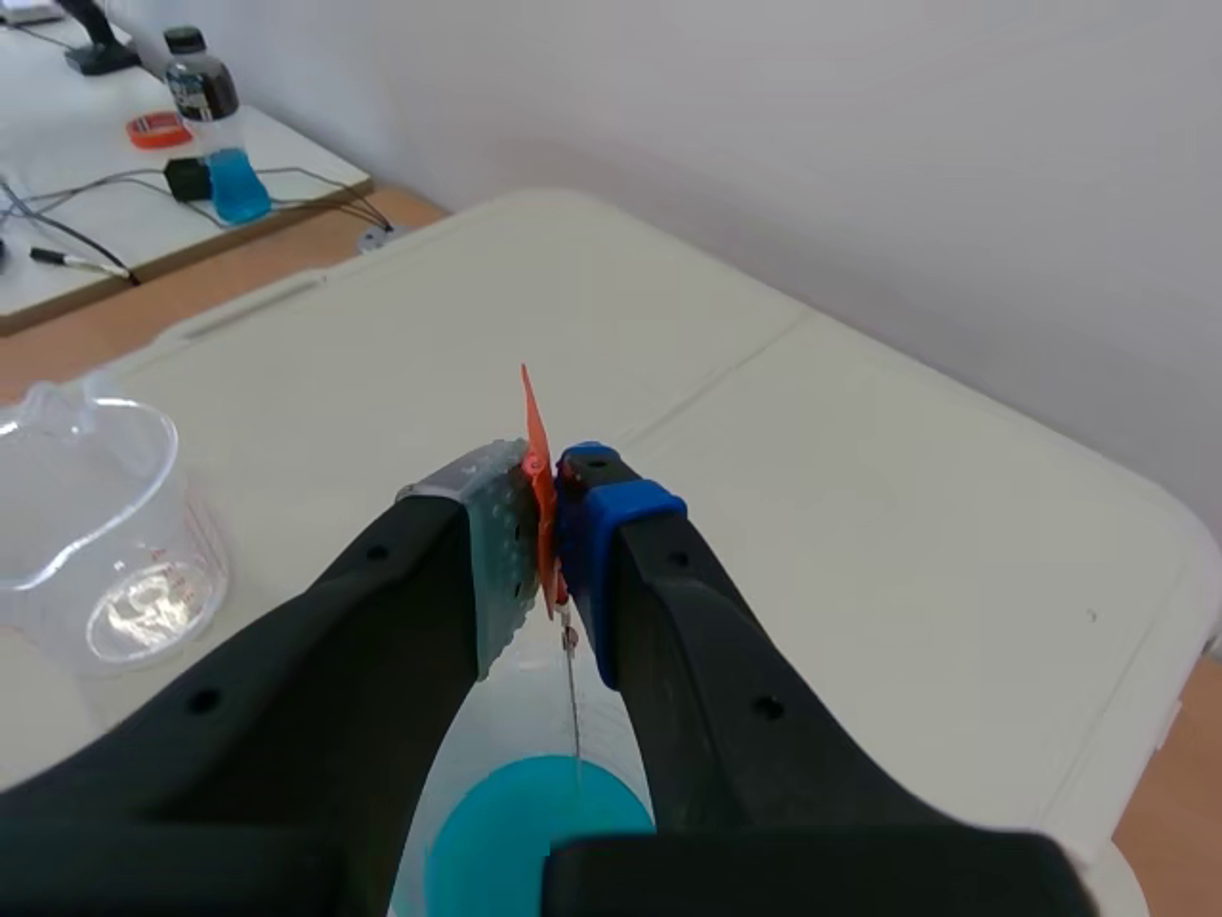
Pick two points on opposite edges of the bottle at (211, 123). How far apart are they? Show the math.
True size ≈ 6.3 cm
Edge pixels: (191, 131), (239, 113)
Size in pixels = sqrt((239 - 191)^2 + (131 - 113)^2) = 51 px
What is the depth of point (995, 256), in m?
0.55
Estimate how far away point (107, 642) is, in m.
0.30
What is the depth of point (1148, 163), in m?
0.46
